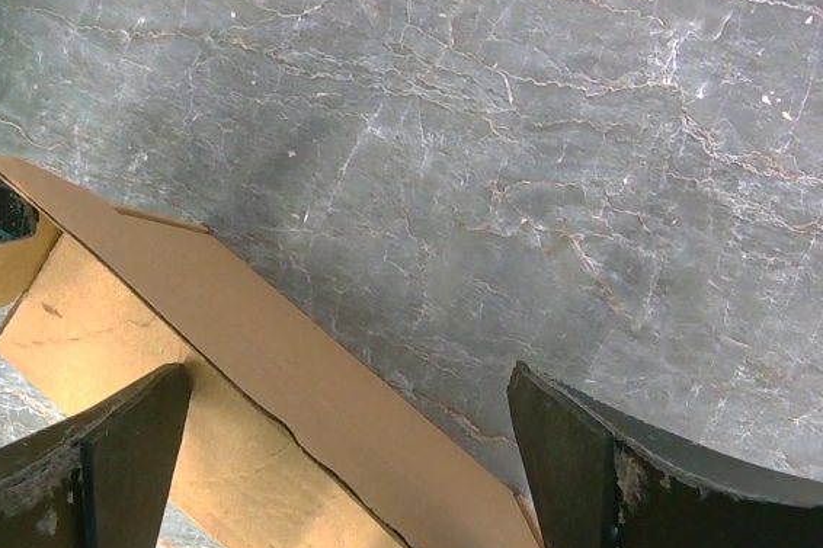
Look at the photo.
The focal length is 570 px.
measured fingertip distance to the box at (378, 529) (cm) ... 3.8
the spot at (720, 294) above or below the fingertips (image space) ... above
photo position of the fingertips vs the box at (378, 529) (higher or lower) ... higher
